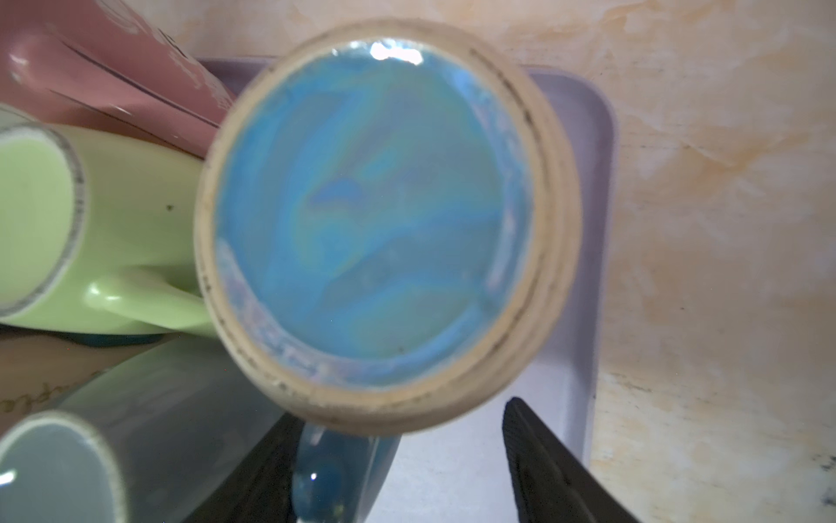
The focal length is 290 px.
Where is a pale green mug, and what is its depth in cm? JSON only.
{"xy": [97, 193], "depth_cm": 8.6}
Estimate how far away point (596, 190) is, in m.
0.16
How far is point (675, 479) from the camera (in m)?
0.14
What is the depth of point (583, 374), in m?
0.15
